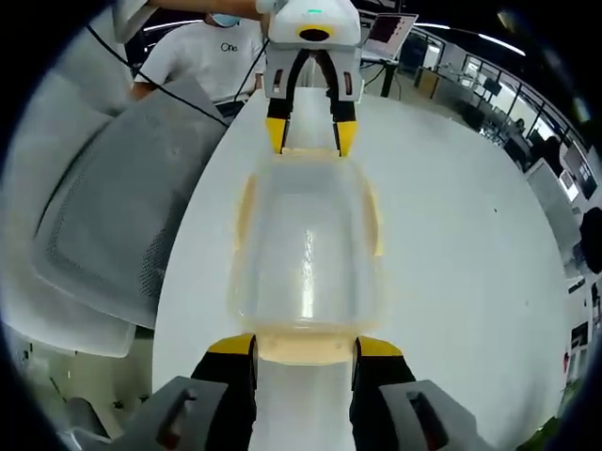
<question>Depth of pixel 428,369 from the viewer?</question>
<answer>approximately 5.9 inches</answer>
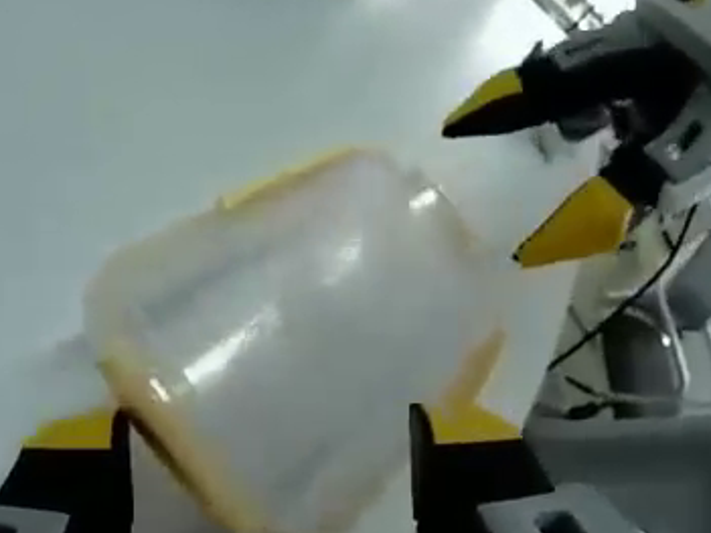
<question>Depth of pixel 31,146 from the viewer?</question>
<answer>approximately 6.8 inches</answer>
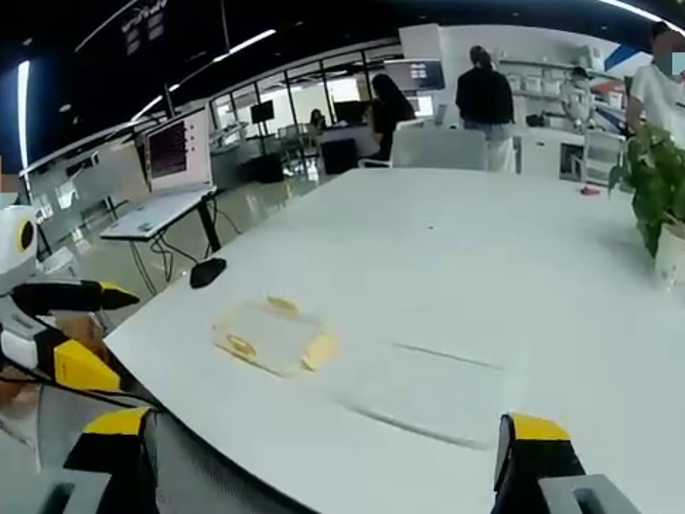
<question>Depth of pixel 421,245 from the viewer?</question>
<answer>approximately 23.1 inches</answer>
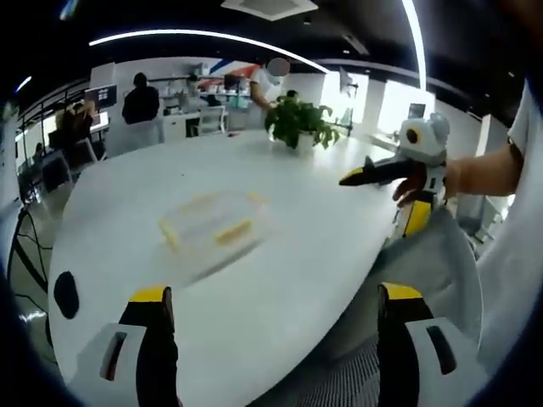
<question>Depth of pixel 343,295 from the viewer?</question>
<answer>approximately 9.9 inches</answer>
